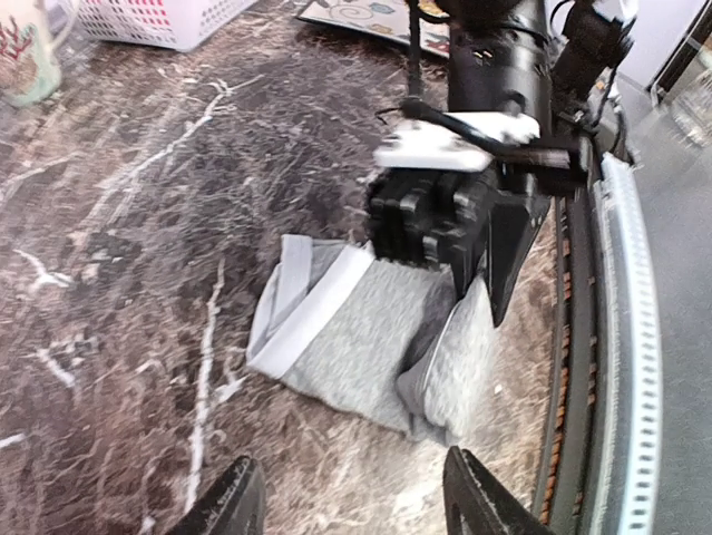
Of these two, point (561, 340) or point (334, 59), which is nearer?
point (561, 340)

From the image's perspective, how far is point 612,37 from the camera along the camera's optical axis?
32.3 centimetres

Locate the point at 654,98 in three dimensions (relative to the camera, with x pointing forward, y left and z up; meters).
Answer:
(0.546, -0.594, 0.333)

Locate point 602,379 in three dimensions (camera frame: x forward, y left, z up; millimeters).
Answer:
(246, -192, -86)

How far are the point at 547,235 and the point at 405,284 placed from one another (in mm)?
158

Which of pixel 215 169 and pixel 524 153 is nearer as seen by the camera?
pixel 524 153

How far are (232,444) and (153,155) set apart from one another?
234 millimetres

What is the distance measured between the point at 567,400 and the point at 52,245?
0.397 m

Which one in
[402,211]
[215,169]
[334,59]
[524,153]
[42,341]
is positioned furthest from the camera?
[334,59]

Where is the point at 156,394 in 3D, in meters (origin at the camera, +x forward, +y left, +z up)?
(0.195, 0.117, -0.074)

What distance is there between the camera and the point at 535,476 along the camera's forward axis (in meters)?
0.206

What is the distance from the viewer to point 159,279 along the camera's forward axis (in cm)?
23.0

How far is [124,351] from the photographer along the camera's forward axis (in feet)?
0.666

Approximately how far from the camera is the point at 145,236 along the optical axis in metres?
0.242

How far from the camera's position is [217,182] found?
0.275 m

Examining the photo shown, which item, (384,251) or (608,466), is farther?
(608,466)

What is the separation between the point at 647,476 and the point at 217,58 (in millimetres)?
566

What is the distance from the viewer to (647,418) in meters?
0.232

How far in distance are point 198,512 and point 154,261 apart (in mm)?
209

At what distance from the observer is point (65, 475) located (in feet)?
0.517

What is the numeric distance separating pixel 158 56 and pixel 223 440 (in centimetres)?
40.3

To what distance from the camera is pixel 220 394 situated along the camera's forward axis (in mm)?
204

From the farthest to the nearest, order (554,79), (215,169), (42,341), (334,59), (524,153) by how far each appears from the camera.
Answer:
(554,79) > (334,59) > (215,169) > (42,341) > (524,153)
